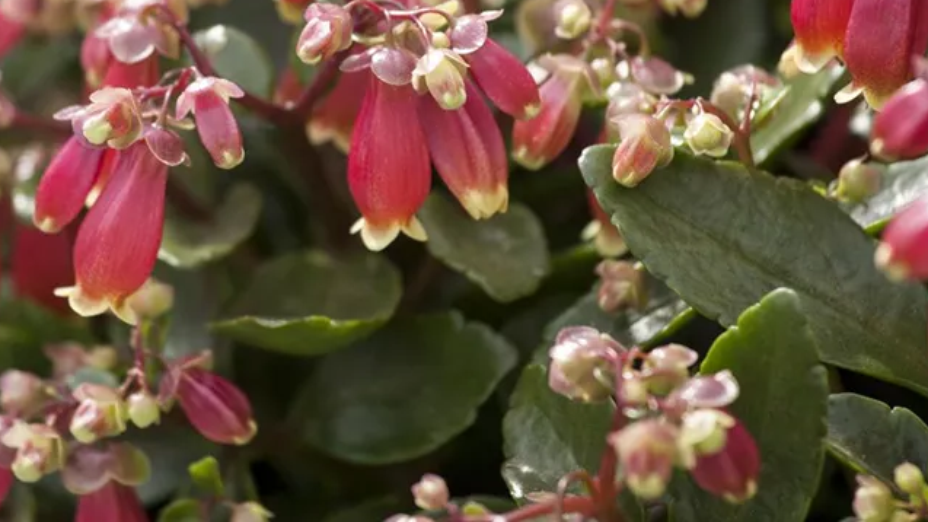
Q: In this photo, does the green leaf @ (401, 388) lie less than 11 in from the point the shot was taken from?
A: No
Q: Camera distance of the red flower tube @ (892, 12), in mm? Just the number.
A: 306
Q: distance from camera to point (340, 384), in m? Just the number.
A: 0.368
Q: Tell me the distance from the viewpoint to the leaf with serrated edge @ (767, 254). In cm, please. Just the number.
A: 32.1
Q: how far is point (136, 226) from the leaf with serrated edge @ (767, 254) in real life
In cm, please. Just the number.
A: 8.1
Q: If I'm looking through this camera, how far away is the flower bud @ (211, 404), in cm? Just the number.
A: 33.3
